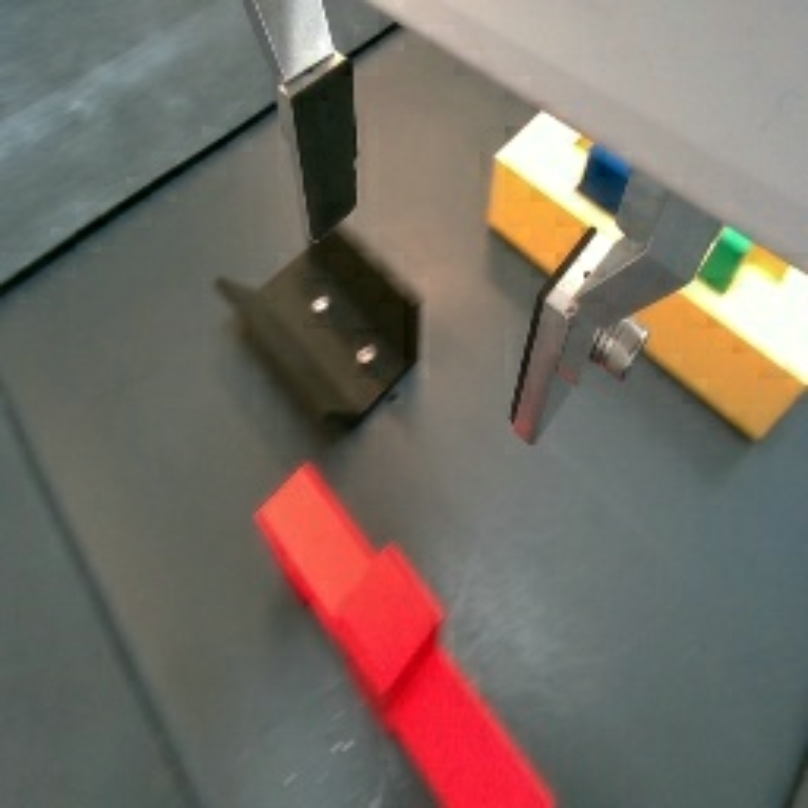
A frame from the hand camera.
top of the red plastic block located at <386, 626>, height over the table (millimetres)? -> 101 millimetres.
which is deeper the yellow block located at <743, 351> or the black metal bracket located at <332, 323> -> The black metal bracket.
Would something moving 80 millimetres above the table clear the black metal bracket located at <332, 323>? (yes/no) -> Yes.
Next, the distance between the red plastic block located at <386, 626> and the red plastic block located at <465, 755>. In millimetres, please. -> 54 millimetres.
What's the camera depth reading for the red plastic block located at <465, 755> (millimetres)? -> 195 millimetres.
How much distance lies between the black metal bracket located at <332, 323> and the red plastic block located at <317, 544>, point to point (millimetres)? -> 166 millimetres.
